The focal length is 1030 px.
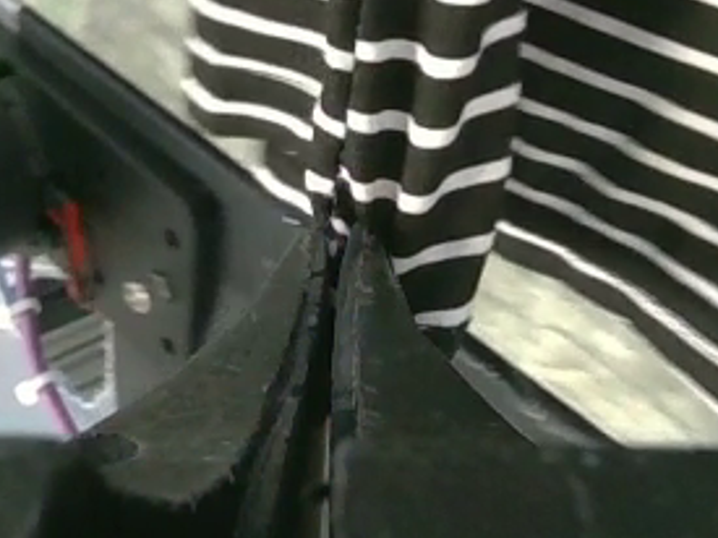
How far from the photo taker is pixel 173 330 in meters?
0.311

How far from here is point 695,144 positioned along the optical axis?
0.165 m

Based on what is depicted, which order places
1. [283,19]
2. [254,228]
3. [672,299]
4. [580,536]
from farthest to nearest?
[254,228], [283,19], [672,299], [580,536]

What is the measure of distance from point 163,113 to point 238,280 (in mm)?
53

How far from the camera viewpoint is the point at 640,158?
6.84 inches

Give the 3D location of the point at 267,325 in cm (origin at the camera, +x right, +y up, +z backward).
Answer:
(-1.0, -0.6, -10.9)

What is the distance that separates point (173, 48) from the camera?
278 millimetres

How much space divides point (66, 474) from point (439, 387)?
2.28 inches

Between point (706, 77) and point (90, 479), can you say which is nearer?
point (90, 479)

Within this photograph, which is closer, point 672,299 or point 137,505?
point 137,505

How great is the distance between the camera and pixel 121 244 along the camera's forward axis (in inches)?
12.51

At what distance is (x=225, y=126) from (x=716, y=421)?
0.436ft

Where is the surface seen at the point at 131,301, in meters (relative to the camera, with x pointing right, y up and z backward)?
(-0.071, -0.010, -0.326)

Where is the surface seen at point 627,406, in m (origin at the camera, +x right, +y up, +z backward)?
(0.052, -0.026, -0.202)

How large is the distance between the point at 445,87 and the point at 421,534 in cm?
12.0

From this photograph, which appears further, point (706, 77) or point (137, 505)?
point (706, 77)

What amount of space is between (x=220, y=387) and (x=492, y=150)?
0.250 feet

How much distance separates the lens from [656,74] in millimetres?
164

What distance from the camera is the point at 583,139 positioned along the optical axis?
0.180 metres

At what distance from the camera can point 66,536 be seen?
37 millimetres

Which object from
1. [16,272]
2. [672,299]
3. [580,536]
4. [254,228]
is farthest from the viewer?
[16,272]

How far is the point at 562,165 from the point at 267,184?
3.92 inches

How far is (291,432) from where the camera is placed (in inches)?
3.35
